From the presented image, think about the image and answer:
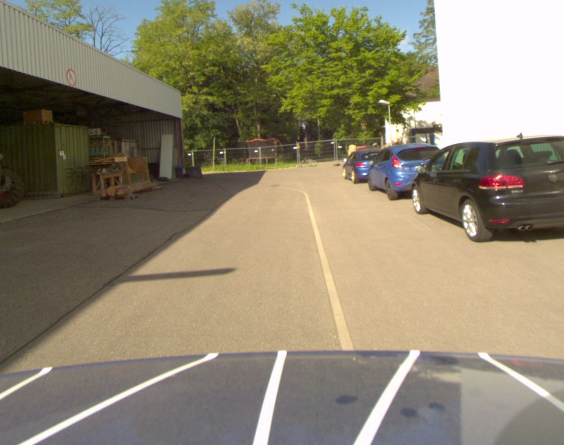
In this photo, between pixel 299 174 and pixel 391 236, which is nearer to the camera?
pixel 391 236

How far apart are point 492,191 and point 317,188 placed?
38.4ft

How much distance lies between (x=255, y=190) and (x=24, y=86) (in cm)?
1175

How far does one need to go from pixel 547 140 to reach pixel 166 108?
18.1 metres

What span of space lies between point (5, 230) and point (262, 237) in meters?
6.32

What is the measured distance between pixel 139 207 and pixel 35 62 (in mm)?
5108

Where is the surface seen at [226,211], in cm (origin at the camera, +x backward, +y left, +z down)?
(-1088, 152, -34)

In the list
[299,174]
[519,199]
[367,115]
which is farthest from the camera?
[367,115]

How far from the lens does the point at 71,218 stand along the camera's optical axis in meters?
11.1

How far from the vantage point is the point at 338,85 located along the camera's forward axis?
33.0 m

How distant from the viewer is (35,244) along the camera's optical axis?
25.6 feet

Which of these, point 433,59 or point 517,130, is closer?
point 517,130

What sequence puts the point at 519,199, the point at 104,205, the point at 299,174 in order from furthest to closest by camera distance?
the point at 299,174
the point at 104,205
the point at 519,199

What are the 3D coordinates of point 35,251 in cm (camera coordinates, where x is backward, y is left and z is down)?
(-722, 441, 47)

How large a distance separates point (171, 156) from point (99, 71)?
10.9m

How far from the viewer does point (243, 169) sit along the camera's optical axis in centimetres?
3329

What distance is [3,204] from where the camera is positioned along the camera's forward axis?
12278 millimetres

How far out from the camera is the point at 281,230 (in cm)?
853

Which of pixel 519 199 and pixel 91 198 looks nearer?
pixel 519 199

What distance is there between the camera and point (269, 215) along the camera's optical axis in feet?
33.4

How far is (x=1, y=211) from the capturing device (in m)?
12.4

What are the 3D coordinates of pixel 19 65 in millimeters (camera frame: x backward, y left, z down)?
(-9919, 7013, -4166)

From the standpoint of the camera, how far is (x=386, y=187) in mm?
10639
